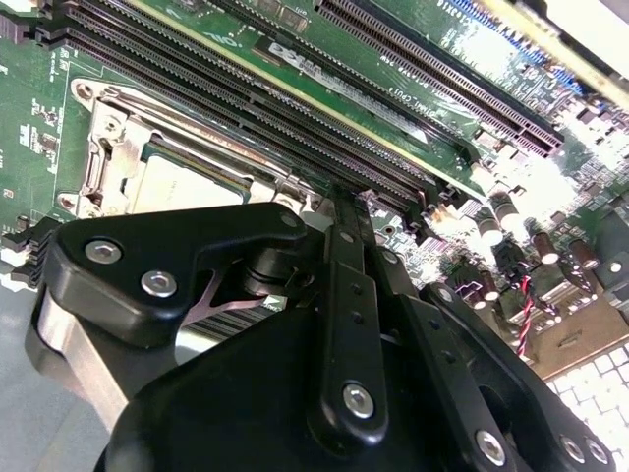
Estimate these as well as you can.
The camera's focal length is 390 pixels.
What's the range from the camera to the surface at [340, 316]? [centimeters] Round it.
Seen from the camera, the surface at [340, 316] lies at a depth of 8 cm.
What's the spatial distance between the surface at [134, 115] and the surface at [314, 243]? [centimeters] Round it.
The 3D distance between the surface at [134, 115] and the surface at [314, 243] comes to 8 cm.
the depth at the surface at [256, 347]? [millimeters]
The surface at [256, 347] appears at a camera distance of 73 mm.
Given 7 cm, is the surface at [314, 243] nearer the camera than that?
No.
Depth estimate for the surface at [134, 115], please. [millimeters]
The camera sees the surface at [134, 115] at a depth of 138 mm.
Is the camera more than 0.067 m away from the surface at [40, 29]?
Yes.
